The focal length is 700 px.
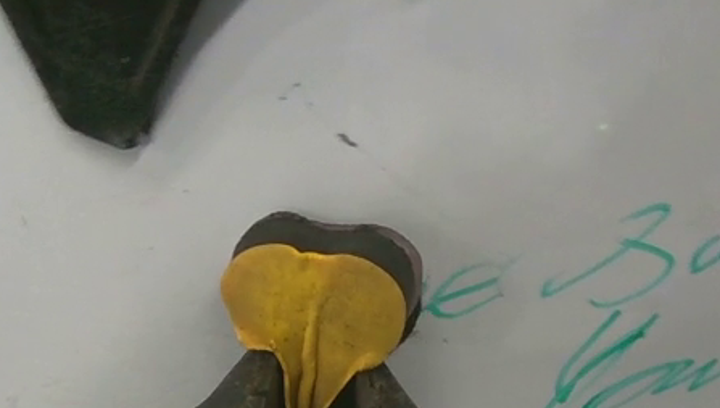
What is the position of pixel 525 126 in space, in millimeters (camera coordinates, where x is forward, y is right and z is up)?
(135, 31, 14)

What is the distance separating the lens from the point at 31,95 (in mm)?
115

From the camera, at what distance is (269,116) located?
0.409ft

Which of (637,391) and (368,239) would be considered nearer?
(368,239)

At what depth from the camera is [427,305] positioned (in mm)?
155

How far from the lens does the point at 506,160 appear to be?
13.8 cm

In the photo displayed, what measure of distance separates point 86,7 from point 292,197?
0.049 m

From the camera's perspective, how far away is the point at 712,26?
13.1 centimetres

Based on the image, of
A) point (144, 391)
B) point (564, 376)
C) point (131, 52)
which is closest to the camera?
point (131, 52)

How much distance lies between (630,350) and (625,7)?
0.089m

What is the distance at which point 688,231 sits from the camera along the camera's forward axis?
0.513 feet

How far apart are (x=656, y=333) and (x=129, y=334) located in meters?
0.126

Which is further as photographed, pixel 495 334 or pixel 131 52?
pixel 495 334

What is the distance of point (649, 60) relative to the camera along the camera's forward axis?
5.20 inches

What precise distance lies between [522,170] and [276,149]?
49 millimetres

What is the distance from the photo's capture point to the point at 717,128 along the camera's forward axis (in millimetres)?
142

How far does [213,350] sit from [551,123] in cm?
8.4

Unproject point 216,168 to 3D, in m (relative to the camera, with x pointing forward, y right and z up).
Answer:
(0.128, -0.026, 0.006)

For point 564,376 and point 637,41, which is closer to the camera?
point 637,41

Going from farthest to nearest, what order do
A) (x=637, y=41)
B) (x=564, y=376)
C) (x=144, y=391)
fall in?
(x=564, y=376) → (x=144, y=391) → (x=637, y=41)

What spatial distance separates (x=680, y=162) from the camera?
0.146m

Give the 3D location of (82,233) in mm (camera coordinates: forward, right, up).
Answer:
(130, -53, -6)

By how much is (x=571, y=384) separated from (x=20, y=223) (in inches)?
5.34
